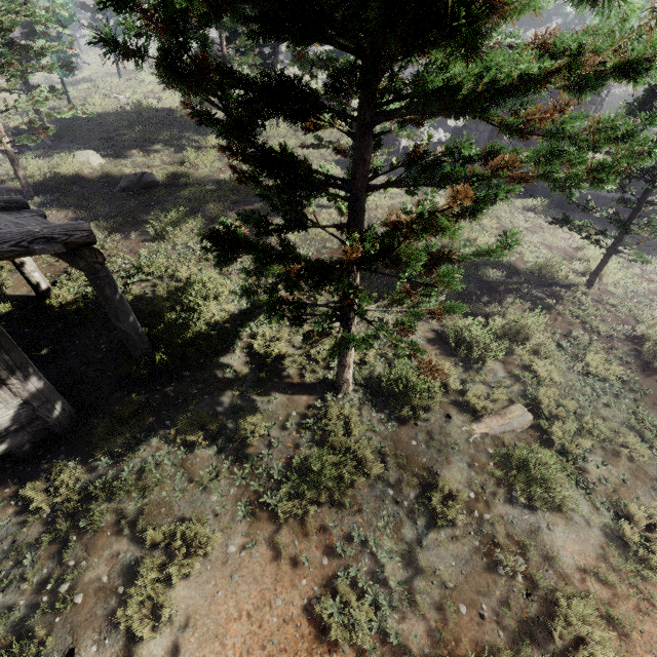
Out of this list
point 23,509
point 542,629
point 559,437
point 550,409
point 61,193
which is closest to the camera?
point 542,629

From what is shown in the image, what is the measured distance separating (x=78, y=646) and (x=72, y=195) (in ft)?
53.2

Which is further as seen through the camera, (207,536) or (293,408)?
(293,408)

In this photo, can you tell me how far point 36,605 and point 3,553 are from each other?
1.18 metres

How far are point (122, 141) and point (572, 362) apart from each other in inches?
983

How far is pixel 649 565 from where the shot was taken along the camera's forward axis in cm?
550

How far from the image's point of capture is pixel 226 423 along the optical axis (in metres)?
6.87

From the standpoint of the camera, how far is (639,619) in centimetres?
493

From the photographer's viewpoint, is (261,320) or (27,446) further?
(261,320)

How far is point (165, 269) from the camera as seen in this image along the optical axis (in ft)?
36.2

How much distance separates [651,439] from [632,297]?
22.5ft

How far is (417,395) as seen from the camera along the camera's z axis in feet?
23.5

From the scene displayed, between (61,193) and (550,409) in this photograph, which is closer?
(550,409)

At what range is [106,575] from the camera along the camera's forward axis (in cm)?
482

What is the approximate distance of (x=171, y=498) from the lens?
5.69m

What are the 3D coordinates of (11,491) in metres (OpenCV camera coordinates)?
(-5.69, 2.92, 5.90)

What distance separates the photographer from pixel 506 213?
16.5 metres

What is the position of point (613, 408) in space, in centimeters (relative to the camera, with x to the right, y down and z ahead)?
(720, 201, 830)

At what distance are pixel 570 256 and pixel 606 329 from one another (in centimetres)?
495

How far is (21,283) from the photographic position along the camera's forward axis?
1022cm

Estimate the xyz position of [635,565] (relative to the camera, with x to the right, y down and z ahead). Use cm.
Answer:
(509, 391, 543)

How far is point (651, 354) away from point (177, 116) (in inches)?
1207

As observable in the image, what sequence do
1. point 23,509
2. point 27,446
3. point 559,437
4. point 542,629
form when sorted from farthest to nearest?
1. point 559,437
2. point 27,446
3. point 23,509
4. point 542,629
